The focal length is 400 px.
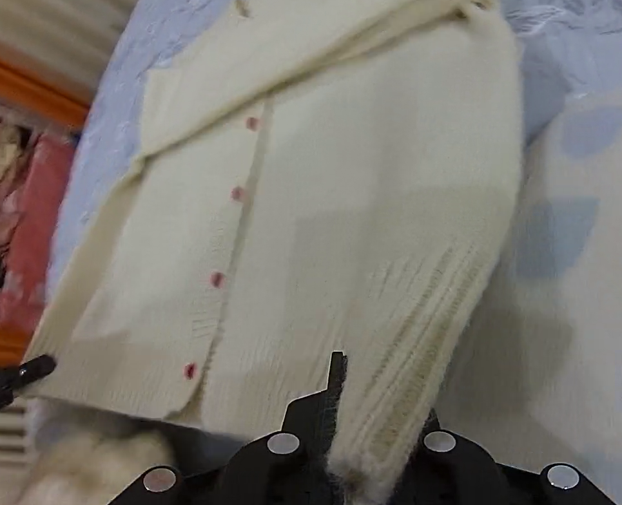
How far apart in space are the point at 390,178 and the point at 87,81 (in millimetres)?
1771

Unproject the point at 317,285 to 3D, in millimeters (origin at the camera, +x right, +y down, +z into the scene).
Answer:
(4, 20, 247)

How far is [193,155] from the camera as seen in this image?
0.397 meters

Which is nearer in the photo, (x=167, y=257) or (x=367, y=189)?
(x=367, y=189)

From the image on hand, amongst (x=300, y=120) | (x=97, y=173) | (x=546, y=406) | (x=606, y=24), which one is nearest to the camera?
(x=546, y=406)

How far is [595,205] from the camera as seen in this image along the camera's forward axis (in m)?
0.163

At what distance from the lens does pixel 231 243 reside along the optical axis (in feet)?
1.014

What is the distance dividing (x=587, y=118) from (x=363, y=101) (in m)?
0.161

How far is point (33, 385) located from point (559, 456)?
397 millimetres

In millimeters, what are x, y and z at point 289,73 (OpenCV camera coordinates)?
(-22, -161, 335)

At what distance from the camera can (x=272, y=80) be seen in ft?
1.135

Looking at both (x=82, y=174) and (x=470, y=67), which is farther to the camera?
(x=82, y=174)

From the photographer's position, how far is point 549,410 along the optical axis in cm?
14.2

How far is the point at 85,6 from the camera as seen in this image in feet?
4.718

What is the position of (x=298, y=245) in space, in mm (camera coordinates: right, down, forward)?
(-8, -5, 271)

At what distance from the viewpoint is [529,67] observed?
230 millimetres

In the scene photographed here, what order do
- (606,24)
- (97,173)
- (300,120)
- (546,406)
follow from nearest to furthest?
(546,406) → (606,24) → (300,120) → (97,173)

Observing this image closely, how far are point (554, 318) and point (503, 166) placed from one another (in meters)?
0.084

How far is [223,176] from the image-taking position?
1.146 ft

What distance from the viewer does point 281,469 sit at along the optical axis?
0.234 ft

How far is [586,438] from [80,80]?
1917 millimetres

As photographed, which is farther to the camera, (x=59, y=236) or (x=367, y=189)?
(x=59, y=236)

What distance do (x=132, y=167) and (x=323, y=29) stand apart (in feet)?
0.926
